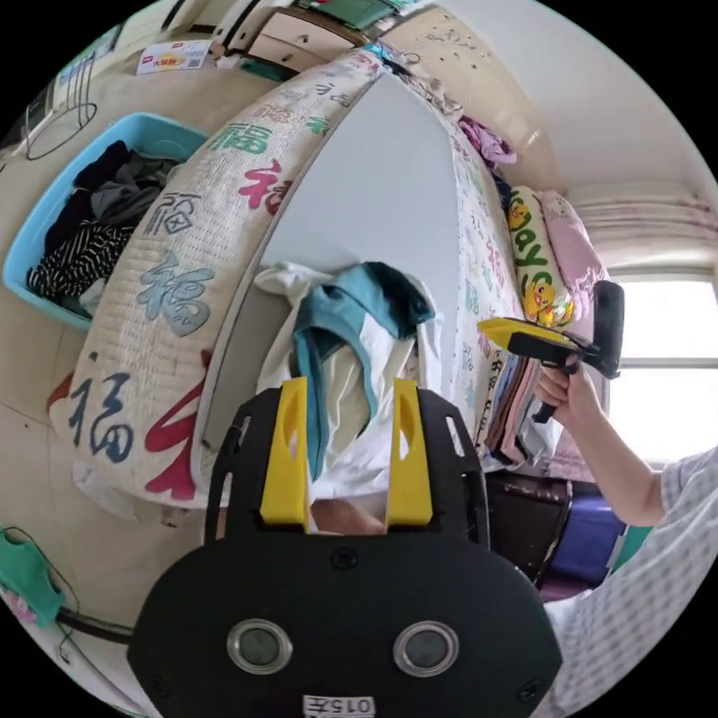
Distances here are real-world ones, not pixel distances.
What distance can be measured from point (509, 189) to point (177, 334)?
1925 mm

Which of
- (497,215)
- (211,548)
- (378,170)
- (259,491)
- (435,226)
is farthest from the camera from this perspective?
(497,215)

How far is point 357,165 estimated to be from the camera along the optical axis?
0.334 m

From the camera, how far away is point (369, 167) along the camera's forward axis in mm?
353

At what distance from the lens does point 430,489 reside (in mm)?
66

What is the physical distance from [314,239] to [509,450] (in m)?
0.731

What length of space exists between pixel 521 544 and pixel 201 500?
122.1 centimetres

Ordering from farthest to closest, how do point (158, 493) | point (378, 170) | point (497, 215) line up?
1. point (497, 215)
2. point (378, 170)
3. point (158, 493)

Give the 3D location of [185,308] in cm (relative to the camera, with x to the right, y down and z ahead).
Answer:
(-16.0, -4.9, 17.9)

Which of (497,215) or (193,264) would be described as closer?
(193,264)

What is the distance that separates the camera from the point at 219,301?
202mm

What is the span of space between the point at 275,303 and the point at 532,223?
1.514m

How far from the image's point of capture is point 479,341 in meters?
0.608

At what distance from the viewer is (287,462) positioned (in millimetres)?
72

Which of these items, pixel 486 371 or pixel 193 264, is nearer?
pixel 193 264

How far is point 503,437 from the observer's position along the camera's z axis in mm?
584

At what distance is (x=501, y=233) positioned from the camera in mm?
1002

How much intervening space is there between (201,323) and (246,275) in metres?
0.068

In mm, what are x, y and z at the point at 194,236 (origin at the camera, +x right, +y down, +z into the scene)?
(-167, -129, 186)

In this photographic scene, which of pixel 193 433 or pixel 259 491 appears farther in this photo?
pixel 193 433

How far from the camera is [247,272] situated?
0.218 meters

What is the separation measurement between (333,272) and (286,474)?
0.254 meters

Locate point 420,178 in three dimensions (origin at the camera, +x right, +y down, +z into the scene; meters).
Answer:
(0.156, -0.449, 0.475)
